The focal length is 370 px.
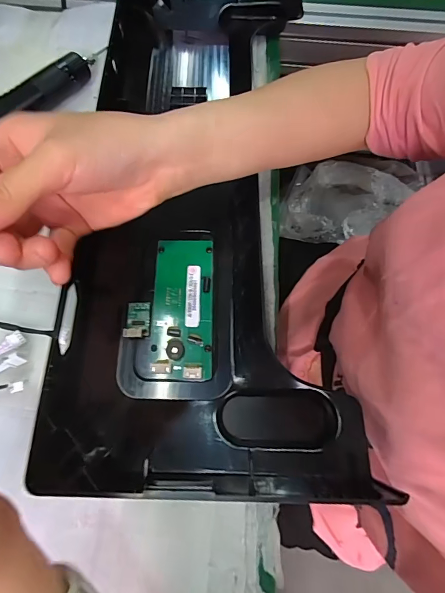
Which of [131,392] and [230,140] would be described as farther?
[131,392]

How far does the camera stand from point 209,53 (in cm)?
39.2

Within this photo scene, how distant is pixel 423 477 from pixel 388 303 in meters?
0.101

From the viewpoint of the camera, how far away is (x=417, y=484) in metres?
0.224

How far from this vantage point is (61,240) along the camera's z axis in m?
0.202

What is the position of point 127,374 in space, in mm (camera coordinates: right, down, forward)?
(-72, 54, 293)

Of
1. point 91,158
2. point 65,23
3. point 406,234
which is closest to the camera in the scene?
point 91,158

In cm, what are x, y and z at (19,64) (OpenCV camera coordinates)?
(-23.7, -27.0, 38.1)

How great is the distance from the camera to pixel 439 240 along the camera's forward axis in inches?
8.84

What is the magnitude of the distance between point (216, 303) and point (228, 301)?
0.39 inches

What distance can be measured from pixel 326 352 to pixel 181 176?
0.237 m

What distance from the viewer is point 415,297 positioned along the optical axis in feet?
0.786

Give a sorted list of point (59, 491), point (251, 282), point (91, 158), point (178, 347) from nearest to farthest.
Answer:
point (91, 158), point (59, 491), point (178, 347), point (251, 282)

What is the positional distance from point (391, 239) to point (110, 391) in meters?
0.233

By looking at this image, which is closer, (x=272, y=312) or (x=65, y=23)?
(x=272, y=312)

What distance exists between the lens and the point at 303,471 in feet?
0.861

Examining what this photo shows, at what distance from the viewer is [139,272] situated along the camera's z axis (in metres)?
0.310

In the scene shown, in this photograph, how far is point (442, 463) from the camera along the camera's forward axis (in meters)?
0.210

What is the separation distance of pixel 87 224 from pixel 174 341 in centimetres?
11.5

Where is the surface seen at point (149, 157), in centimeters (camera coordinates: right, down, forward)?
(-3.9, -7.4, 18.4)

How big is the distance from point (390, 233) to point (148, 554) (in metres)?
0.269

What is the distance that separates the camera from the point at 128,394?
0.948 feet

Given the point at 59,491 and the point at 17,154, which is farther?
the point at 59,491
